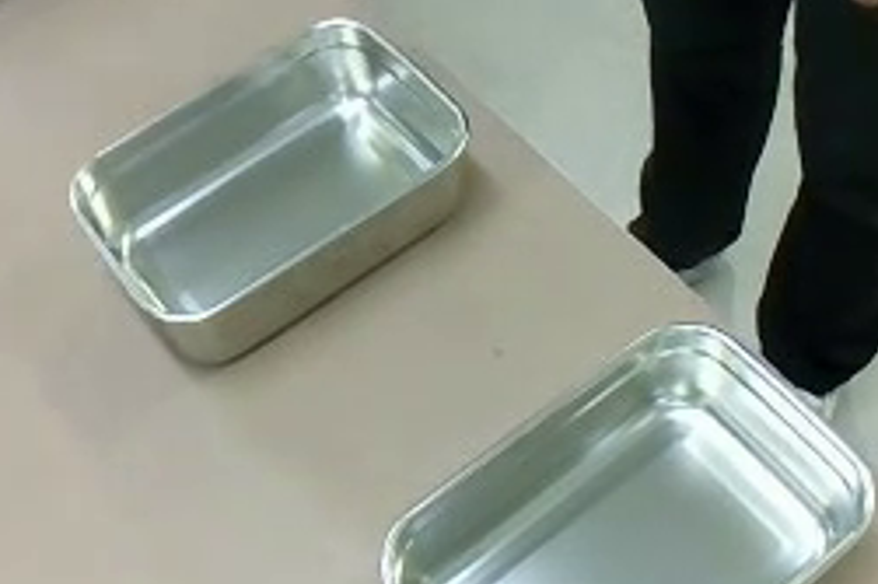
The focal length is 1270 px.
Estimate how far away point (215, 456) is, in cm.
59.5
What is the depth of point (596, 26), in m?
1.97
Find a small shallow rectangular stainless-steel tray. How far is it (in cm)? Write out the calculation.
Location: (285, 180)
Edges: (125, 285), (431, 82)
Apparent size = sqrt((431 - 125)**2 + (285 - 82)**2) = 367 px
Real size ~ 19.1 cm
Distance from the camera = focal length * real size / apparent size = 1270 * 19.1 / 367 = 66.1 cm
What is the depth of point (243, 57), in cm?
73.1
